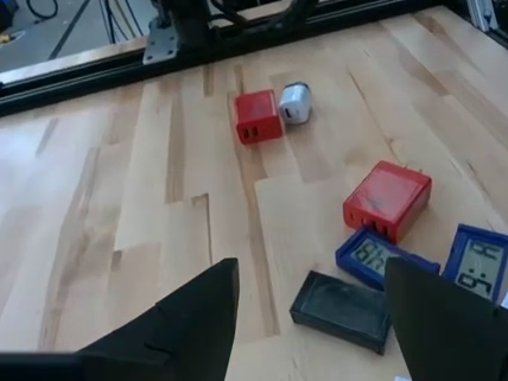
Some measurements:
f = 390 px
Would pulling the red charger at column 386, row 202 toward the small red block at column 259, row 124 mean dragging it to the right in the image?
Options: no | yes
no
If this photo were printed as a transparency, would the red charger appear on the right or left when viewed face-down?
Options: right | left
left
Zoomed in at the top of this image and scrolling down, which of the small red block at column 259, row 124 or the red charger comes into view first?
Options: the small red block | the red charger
the small red block
